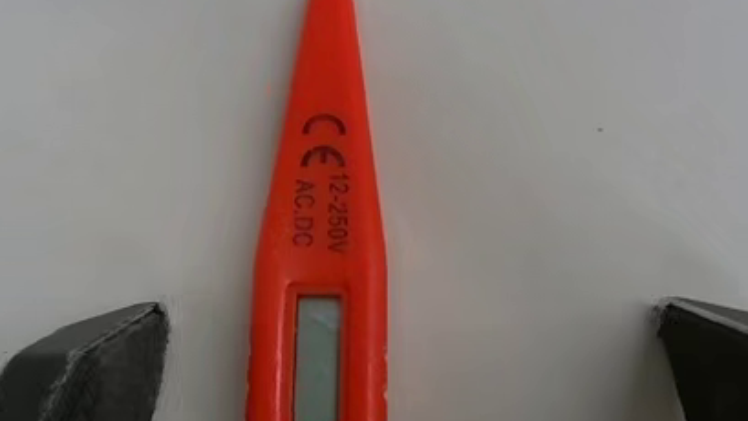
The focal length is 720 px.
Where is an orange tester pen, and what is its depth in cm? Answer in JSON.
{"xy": [319, 388], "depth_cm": 8.7}
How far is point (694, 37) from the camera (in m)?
0.106
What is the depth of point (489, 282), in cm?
9.8
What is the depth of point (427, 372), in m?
0.095
